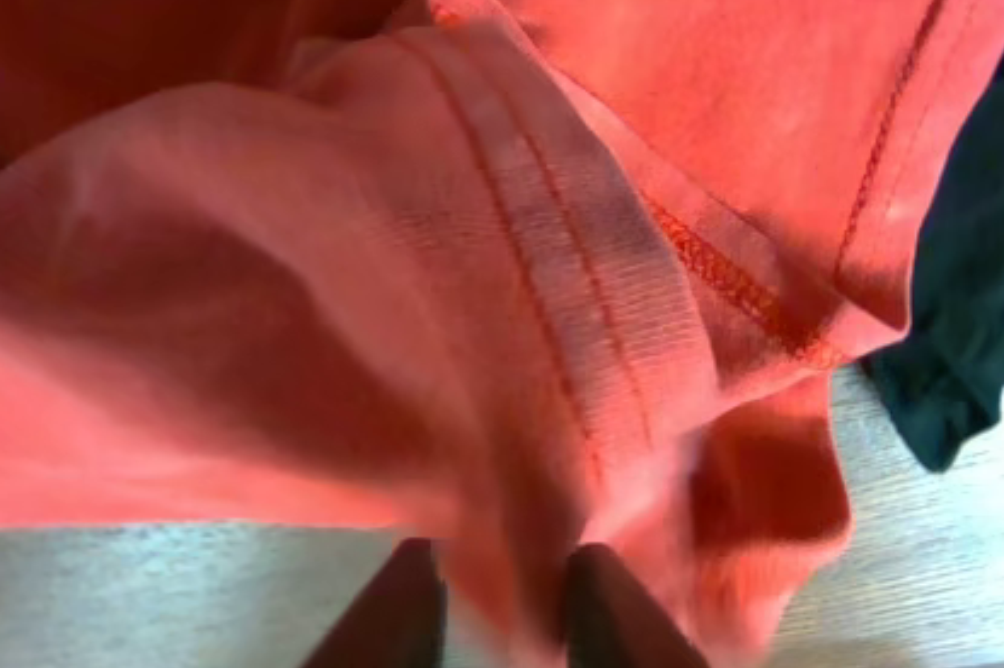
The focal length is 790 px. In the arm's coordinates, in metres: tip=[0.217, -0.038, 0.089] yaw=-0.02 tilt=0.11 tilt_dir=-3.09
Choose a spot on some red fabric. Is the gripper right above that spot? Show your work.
Red fabric: pixel (504, 284)
Going straight down, the gripper lands at: (551, 270)
Gap right in the picture ≈ -0.002 m
Gap up in the picture ≈ 0.029 m
Picture right, in the arm's axes = (cos(yaw), sin(yaw)) = (cos(-0.02), sin(-0.02)) = (1.000, -0.020)
Picture up, in the arm's axes = (-sin(yaw), cos(yaw)) = (0.020, 1.000)
Move = gap right × picture right + gap up × picture up = -0.002 × (1.000, -0.020) + 0.029 × (0.020, 1.000) = (-0.001, 0.029) m
New position = tip + move = (0.217, -0.038) + (-0.001, 0.029) = (0.216, -0.009) m
Distance to move = √((-0.001)² + 0.029²) = 0.029 m
Lined up (within 0.02 m)? 0.029 ≥ 0.02, so no
